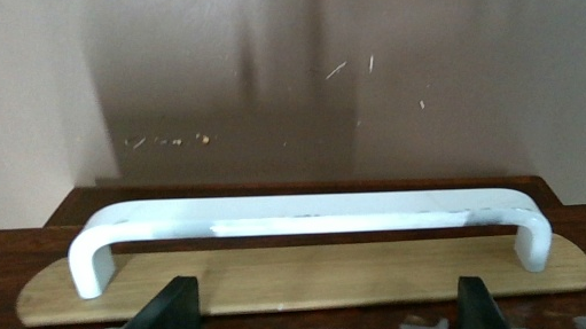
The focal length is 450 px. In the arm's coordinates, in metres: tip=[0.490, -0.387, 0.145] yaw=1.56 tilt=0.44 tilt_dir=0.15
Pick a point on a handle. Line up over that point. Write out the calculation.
Handle: pixel (307, 217)
Spot straight below the gripper: (320, 98)
Offset right in the image ≈ -0.005 m
Offset up in the image ≈ 0.026 m (measured parallel to the ground, though from here the point appears below the landing spot)
Image right, in the arm's axes = (cos(yaw), sin(yaw)) = (cos(1.56), sin(1.56)) = (0.011, 1.000)
Image up, in the arm's axes = (-sin(yaw), cos(yaw)) = (-1.000, 0.011)
Move = offset right × image right + offset up × image up = -0.005 × (0.011, 1.000) + 0.026 × (-1.000, 0.011) = (-0.026, -0.005) m
Target = tip + move = (0.490, -0.387) + (-0.026, -0.005) = (0.464, -0.392) m
Distance to move = √((-0.026)² + (-0.005)²) = 0.026 m
Lined up before the move (within 0.02 m)? 0.026 ≥ 0.02, so no
